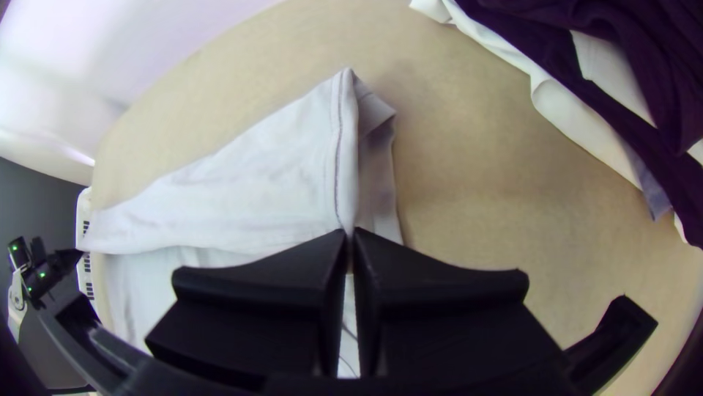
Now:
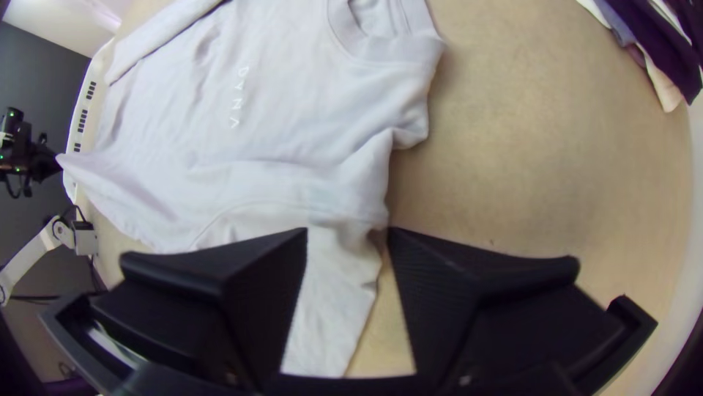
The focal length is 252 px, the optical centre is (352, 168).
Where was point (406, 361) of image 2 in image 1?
out of view
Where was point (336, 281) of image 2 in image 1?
out of view
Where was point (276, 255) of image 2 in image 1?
on the gripper
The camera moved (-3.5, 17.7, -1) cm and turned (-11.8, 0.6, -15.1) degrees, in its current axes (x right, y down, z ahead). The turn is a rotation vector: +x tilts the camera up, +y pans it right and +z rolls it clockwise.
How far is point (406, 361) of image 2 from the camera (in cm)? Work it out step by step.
In image 1: out of view, so can't triangulate
Depth by eye ≈ 13.5 cm
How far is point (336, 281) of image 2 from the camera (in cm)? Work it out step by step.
In image 1: out of view, so can't triangulate
Depth by eye ≈ 15.6 cm
